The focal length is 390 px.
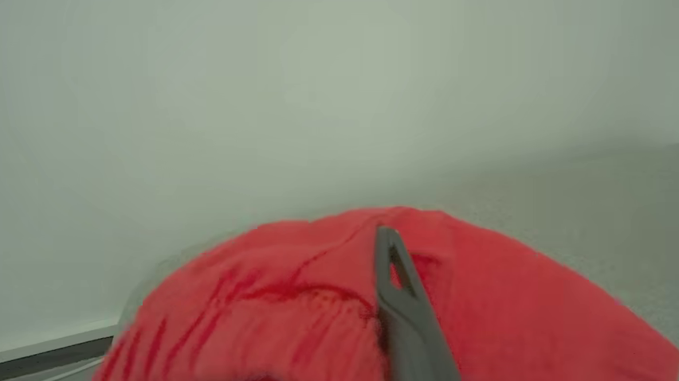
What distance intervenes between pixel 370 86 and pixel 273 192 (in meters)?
0.174

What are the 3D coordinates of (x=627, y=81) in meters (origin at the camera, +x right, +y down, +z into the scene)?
(0.377, -0.143, 0.495)

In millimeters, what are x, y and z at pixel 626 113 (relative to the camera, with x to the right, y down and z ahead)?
(410, -111, 542)

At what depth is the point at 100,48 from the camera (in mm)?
347

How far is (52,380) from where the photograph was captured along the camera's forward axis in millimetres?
450

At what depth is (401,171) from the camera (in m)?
0.510

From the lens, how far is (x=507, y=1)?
39.5cm

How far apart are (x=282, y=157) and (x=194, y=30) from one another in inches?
6.33

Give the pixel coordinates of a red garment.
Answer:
(527, 337)

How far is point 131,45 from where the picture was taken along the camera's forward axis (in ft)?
1.158

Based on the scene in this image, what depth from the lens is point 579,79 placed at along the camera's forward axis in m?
0.474

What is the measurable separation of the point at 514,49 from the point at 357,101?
0.183m

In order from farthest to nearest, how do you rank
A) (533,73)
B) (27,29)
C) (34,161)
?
1. (533,73)
2. (34,161)
3. (27,29)

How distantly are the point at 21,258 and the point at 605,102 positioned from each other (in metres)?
0.748

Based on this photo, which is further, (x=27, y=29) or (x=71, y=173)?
(x=71, y=173)

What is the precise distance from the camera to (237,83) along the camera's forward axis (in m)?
0.404

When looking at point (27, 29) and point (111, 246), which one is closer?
point (27, 29)

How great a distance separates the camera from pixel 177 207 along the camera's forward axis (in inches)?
18.90
